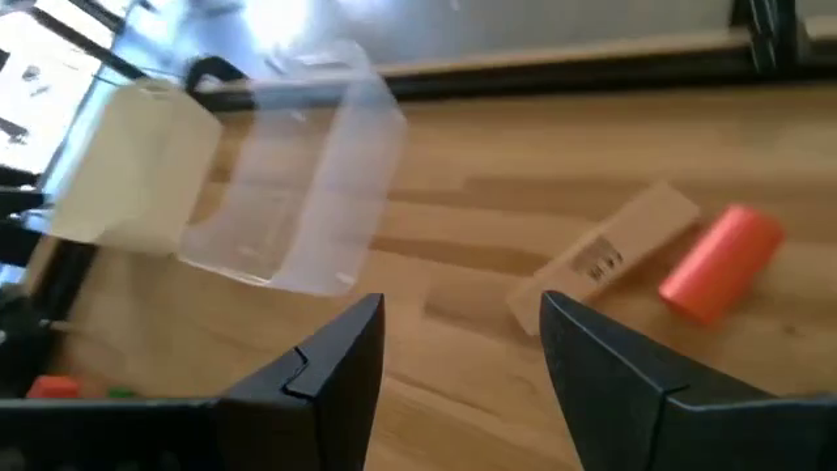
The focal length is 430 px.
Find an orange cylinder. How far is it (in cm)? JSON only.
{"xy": [710, 279], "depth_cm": 21.5}
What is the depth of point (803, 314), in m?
0.21
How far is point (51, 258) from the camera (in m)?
0.59
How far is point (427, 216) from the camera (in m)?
0.34
